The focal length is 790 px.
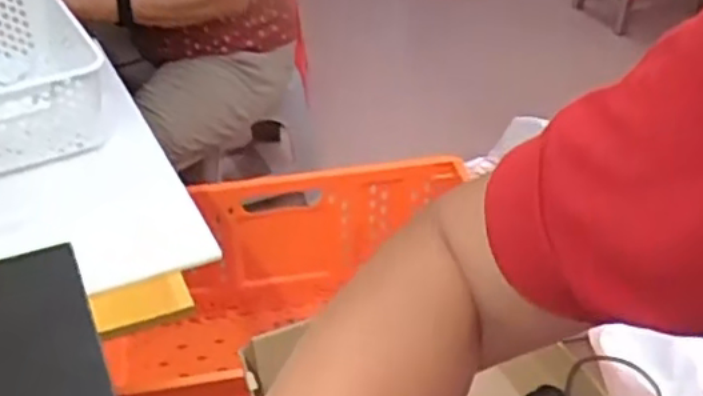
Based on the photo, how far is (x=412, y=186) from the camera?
4.322 feet

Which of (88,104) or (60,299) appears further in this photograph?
(88,104)

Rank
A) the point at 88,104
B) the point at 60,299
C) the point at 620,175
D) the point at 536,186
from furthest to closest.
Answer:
the point at 88,104 > the point at 60,299 > the point at 536,186 > the point at 620,175

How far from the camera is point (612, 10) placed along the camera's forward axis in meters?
2.49

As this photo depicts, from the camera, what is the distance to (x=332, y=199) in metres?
1.31

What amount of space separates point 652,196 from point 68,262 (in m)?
0.30

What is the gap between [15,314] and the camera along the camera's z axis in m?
0.39

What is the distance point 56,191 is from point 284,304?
61.8 cm

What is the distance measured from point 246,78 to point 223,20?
105 mm

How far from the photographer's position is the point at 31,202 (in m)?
0.90

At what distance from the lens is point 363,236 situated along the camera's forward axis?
4.481 ft

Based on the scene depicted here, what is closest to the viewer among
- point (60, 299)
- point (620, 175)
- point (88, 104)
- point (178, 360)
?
point (620, 175)

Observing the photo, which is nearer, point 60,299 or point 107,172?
point 60,299

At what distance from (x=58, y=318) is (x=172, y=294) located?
0.38 meters

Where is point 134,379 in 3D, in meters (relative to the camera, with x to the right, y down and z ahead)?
(-0.363, 0.303, 1.300)

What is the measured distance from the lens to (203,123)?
1373mm

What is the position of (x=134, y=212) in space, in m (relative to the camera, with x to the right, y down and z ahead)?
(-0.254, 0.017, 0.915)

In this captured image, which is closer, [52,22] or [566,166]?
[566,166]

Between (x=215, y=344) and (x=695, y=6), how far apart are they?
2046 millimetres

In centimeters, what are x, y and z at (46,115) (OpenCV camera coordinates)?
(-34.2, -9.3, 87.5)

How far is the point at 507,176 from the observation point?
0.30m

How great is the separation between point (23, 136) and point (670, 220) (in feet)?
2.62

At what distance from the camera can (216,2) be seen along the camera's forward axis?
131.2 cm
